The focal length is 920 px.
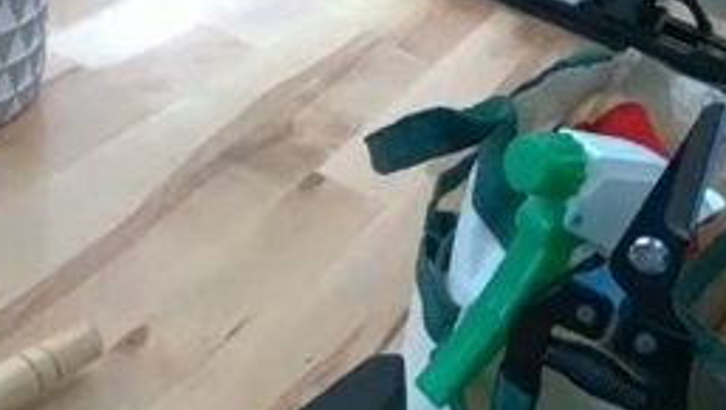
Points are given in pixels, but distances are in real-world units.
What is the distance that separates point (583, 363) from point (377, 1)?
0.505 metres

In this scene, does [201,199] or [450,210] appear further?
[201,199]

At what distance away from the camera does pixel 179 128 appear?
0.493 meters

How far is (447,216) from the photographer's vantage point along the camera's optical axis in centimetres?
27.4

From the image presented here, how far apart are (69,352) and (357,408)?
0.869ft

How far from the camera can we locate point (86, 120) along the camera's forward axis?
480 mm

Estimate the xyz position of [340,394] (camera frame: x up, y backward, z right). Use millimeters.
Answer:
(-19, -94, -2)

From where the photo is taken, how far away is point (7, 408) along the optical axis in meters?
0.316

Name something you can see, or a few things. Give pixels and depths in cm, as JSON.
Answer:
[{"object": "green spray bottle", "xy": [512, 255], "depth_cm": 22.2}]

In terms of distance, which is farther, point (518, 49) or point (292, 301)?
point (518, 49)

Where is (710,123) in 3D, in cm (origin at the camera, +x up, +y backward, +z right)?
(2.0, -21.1, 8.3)

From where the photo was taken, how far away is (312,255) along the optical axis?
43.1 cm

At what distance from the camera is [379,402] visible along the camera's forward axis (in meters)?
0.090

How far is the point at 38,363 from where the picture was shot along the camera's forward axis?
32.4 cm

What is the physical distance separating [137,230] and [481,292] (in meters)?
0.225

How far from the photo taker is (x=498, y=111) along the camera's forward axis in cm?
25.6

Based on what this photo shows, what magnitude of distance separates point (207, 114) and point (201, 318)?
16.0 cm

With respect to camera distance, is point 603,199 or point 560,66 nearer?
point 603,199
